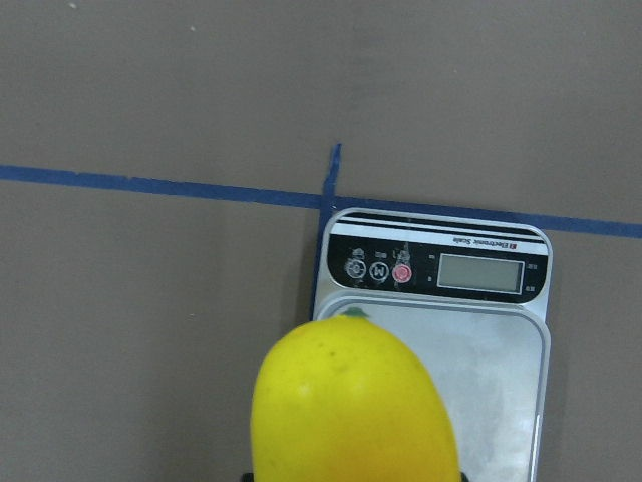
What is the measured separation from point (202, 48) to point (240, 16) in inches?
1.30

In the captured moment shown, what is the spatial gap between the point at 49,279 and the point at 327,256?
18.7 centimetres

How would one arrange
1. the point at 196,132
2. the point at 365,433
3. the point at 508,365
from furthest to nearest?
the point at 196,132 > the point at 508,365 > the point at 365,433

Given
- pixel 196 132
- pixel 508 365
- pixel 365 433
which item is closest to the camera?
pixel 365 433

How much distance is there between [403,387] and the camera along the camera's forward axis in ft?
0.53

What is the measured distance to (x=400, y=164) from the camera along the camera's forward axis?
31.4cm

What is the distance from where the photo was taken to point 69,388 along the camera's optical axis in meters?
0.31

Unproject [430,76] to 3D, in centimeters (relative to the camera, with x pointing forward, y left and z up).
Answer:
(31.3, -7.4, 11.2)

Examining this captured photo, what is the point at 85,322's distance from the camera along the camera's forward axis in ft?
1.02

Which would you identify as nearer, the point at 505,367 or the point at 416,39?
the point at 505,367

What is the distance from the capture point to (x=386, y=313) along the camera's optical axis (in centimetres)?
28.3

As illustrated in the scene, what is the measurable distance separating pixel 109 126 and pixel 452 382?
0.901 ft

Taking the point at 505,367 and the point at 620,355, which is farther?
the point at 620,355

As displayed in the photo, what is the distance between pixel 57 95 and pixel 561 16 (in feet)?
1.12

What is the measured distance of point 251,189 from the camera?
1.024 feet

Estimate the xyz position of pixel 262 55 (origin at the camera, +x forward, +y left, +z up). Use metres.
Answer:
(0.310, 0.039, 0.124)

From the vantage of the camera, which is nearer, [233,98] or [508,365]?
[508,365]

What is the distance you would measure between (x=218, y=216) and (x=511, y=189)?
19.9cm

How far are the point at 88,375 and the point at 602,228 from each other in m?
0.36

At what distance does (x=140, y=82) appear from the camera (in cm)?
30.8

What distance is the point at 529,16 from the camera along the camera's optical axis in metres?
0.31

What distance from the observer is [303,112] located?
31.1 cm

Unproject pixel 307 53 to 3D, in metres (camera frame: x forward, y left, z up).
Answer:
(0.310, 0.009, 0.126)
